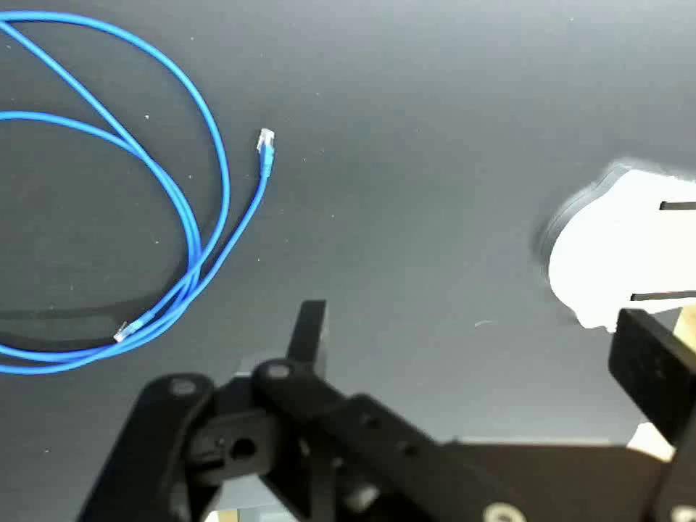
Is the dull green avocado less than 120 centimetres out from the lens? dull green avocado not visible
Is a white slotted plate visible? yes
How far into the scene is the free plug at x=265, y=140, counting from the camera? ~47.1 centimetres
